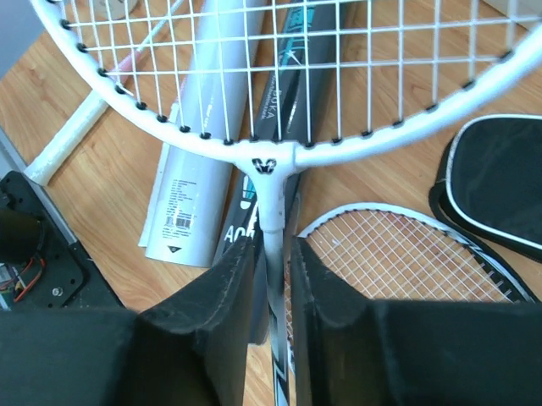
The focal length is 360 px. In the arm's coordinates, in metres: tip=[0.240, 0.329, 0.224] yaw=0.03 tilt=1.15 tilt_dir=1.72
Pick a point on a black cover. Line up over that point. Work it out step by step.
Black cover: pixel (533, 188)
Going straight down, the gripper lands at: (328, 272)
Error right in the image ≈ 0.171 m
Error up in the image ≈ 0.061 m
Image right, in the arm's axes = (cos(yaw), sin(yaw)) = (cos(0.03), sin(0.03)) = (1.000, 0.030)
Image up, in the arm's axes = (-sin(yaw), cos(yaw)) = (-0.030, 1.000)
Move = error right × image right + error up × image up = 0.171 × (1.000, 0.030) + 0.061 × (-0.030, 1.000) = (0.169, 0.066) m
Target = tip + move = (0.240, 0.329) + (0.169, 0.066) = (0.409, 0.395) m
Distance to move = √(0.169² + 0.066²) = 0.181 m
Lined up to begin with (within 0.02 m)? 0.181 ≥ 0.02, so no
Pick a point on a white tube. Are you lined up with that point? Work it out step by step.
White tube: pixel (196, 175)
Going straight down, the gripper lands at: (328, 272)
Error right in the image ≈ -0.107 m
Error up in the image ≈ 0.087 m
Image right, in the arm's axes = (cos(yaw), sin(yaw)) = (cos(0.03), sin(0.03)) = (1.000, 0.030)
Image up, in the arm's axes = (-sin(yaw), cos(yaw)) = (-0.030, 1.000)
Move = error right × image right + error up × image up = -0.107 × (1.000, 0.030) + 0.087 × (-0.030, 1.000) = (-0.110, 0.084) m
Target = tip + move = (0.240, 0.329) + (-0.110, 0.084) = (0.130, 0.413) m
Distance to move = √((-0.110)² + 0.084²) = 0.138 m
Lined up (within 0.02 m)? 0.138 ≥ 0.02, so no
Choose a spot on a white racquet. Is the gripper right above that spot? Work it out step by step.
White racquet: pixel (398, 254)
Going straight down, the gripper lands at: (328, 272)
Error right in the image ≈ 0.063 m
Error up in the image ≈ 0.014 m
Image right, in the arm's axes = (cos(yaw), sin(yaw)) = (cos(0.03), sin(0.03)) = (1.000, 0.030)
Image up, in the arm's axes = (-sin(yaw), cos(yaw)) = (-0.030, 1.000)
Move = error right × image right + error up × image up = 0.063 × (1.000, 0.030) + 0.014 × (-0.030, 1.000) = (0.063, 0.016) m
Target = tip + move = (0.240, 0.329) + (0.063, 0.016) = (0.303, 0.345) m
Distance to move = √(0.063² + 0.016²) = 0.065 m
Lined up (within 0.02 m)? 0.065 ≥ 0.02, so no
